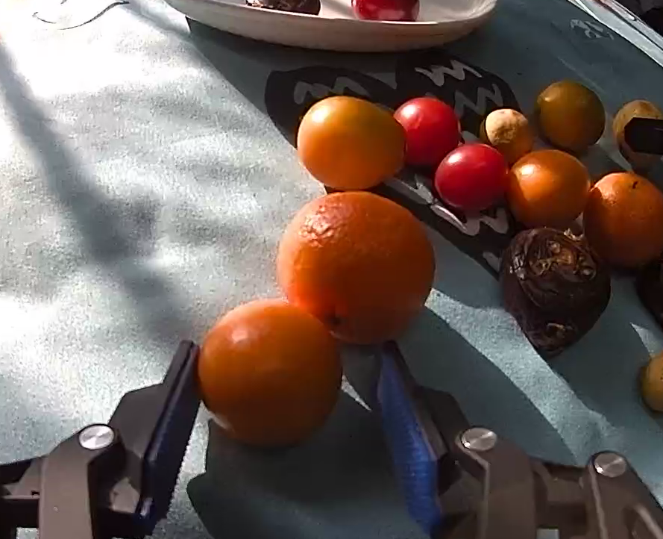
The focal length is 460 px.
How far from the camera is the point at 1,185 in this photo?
15.6 cm

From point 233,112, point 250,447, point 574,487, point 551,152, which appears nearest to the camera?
point 574,487

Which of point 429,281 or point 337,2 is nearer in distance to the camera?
point 429,281

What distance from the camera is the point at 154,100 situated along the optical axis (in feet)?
0.650

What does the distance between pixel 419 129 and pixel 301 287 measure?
3.84 inches

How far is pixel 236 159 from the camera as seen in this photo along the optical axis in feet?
0.608

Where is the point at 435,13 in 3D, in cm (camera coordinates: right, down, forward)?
(8.0, -18.3, 29.0)

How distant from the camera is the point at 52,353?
0.413ft

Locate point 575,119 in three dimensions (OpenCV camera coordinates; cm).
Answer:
(13.3, -7.7, 21.2)

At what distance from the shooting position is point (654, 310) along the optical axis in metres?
0.167

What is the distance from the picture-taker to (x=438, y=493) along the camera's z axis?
0.074 m

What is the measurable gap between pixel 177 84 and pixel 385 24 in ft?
0.357

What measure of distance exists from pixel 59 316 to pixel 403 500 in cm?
12.3

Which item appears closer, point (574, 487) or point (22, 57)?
point (574, 487)

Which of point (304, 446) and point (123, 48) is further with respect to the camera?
point (123, 48)

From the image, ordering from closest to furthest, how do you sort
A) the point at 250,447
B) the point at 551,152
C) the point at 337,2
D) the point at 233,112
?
1. the point at 250,447
2. the point at 551,152
3. the point at 233,112
4. the point at 337,2

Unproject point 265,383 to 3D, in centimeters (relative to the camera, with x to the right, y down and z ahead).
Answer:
(-1.5, 2.7, 10.5)

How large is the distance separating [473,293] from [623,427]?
81 millimetres

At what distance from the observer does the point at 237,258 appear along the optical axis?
15.9 cm

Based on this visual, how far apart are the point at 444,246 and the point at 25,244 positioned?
0.530ft

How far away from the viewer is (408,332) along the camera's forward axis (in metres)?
0.153

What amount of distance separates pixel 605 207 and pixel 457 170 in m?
0.069

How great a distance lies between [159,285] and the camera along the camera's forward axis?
0.148 meters
